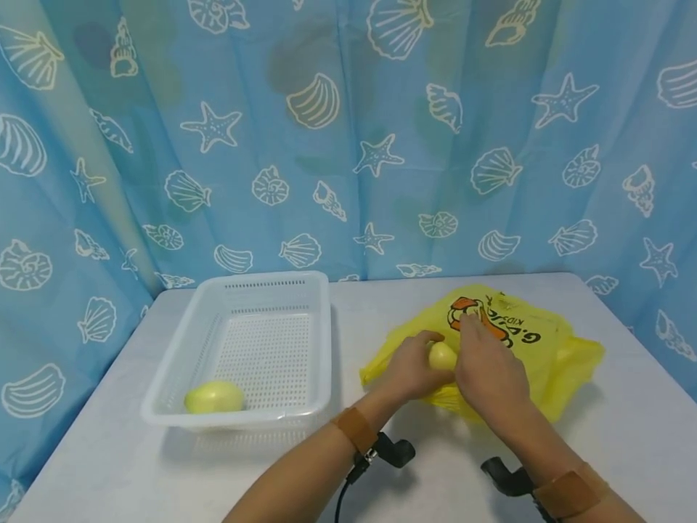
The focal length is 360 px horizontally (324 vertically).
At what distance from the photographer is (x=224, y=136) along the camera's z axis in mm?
639

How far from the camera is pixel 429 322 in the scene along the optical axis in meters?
0.613

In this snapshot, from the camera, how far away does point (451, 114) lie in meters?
0.621

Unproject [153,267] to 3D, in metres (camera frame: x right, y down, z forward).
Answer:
(-0.466, 0.015, 0.840)

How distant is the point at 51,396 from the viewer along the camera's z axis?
574mm

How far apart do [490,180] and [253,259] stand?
1.758 ft

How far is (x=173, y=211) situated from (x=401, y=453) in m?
0.651

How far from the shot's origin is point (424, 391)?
0.487 metres

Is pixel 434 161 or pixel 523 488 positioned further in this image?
pixel 434 161

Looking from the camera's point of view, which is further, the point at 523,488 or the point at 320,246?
the point at 320,246

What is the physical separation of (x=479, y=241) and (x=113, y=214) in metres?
0.794

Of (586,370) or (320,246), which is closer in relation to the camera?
(586,370)

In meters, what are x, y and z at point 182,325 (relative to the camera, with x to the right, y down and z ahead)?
(-0.297, 0.127, 0.632)

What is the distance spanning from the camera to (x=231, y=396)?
55.3 cm

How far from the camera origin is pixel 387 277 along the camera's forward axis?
2.875 feet

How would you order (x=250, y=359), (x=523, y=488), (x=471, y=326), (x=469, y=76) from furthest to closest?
1. (x=250, y=359)
2. (x=469, y=76)
3. (x=471, y=326)
4. (x=523, y=488)

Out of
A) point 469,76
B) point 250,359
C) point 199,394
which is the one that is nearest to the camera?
point 199,394

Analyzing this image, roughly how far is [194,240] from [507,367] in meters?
0.673

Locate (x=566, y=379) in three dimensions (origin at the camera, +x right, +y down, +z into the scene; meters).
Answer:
(0.310, 0.186, 0.524)

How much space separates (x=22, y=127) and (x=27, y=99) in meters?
0.075

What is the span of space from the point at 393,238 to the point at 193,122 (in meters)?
0.467

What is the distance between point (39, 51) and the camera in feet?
1.830

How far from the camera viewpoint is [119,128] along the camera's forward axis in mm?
640
